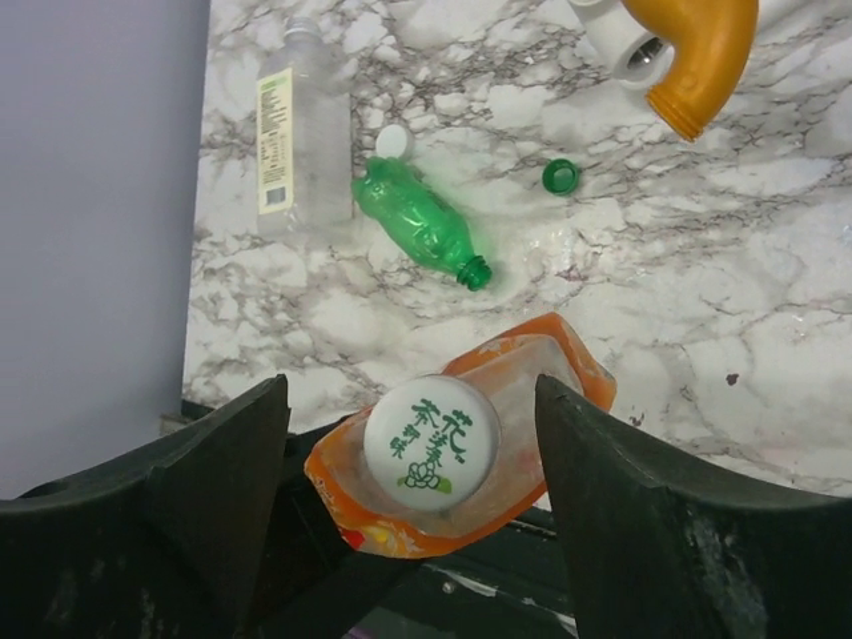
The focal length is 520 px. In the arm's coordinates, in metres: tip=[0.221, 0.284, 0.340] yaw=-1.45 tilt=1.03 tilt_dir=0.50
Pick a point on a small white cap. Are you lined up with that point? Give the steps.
Small white cap: at (433, 431)
Where the gripper would land if it went straight down: (632, 361)
Offset right in the picture: about 0.024 m (as if seen from straight overhead; perspective puts the point's pixel left of the landing spot)
Offset up in the picture: about -0.006 m
Picture right, in the arm's axes = (cos(yaw), sin(yaw)) = (cos(-1.45), sin(-1.45)) = (0.121, -0.993)
Picture up, in the arm's axes = (-sin(yaw), cos(yaw)) = (0.993, 0.121)
Move = offset right * picture right + offset up * picture up = 0.024 * (0.121, -0.993) + (-0.006) * (0.993, 0.121) = (-0.003, -0.025) m
Goal = tip + move = (0.221, 0.284) + (-0.003, -0.025) = (0.218, 0.259) m
Length of the move = sqrt((-0.003)^2 + (-0.025)^2) = 0.025 m
Lined up (within 0.02 m)? 0.025 >= 0.02, so no
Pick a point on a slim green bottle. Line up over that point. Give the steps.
Slim green bottle: at (418, 220)
Where the gripper would land if it went straight down: (632, 361)
Offset right in the picture: about -0.167 m
Offset up in the picture: about 0.127 m
Picture right, in the arm's axes = (cos(yaw), sin(yaw)) = (cos(-1.45), sin(-1.45)) = (0.121, -0.993)
Picture up, in the arm's axes = (-sin(yaw), cos(yaw)) = (0.993, 0.121)
Move = offset right * picture right + offset up * picture up = -0.167 * (0.121, -0.993) + 0.127 * (0.993, 0.121) = (0.106, 0.181) m
Goal = tip + move = (0.221, 0.284) + (0.106, 0.181) = (0.327, 0.465) m
Length of the move = sqrt(0.106^2 + 0.181^2) = 0.210 m
Lined up already (within 0.02 m)? 0.210 >= 0.02, so no
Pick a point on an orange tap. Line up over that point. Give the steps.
Orange tap: at (711, 33)
Where the gripper would land if it went straight down: (632, 361)
Offset right in the picture: about 0.079 m
Offset up in the picture: about 0.092 m
Picture right, in the arm's axes = (cos(yaw), sin(yaw)) = (cos(-1.45), sin(-1.45)) = (0.121, -0.993)
Picture up, in the arm's axes = (-sin(yaw), cos(yaw)) = (0.993, 0.121)
Move = offset right * picture right + offset up * picture up = 0.079 * (0.121, -0.993) + 0.092 * (0.993, 0.121) = (0.101, -0.067) m
Goal = tip + move = (0.221, 0.284) + (0.101, -0.067) = (0.322, 0.217) m
Length of the move = sqrt(0.101^2 + (-0.067)^2) = 0.121 m
Lined up already (within 0.02 m)? 0.121 >= 0.02, so no
